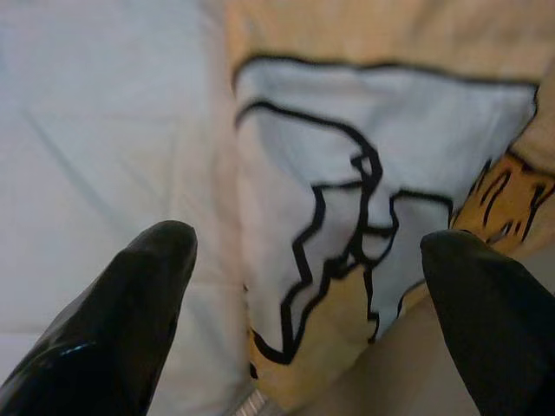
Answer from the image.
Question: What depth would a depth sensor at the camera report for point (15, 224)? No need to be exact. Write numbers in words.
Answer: one hundred sixty-six millimetres

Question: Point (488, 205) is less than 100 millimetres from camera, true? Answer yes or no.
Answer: no

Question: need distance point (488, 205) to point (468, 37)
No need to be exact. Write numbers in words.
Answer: one hundred fifty-two millimetres

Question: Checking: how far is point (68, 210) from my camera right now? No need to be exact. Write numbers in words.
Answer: one hundred sixty-nine millimetres

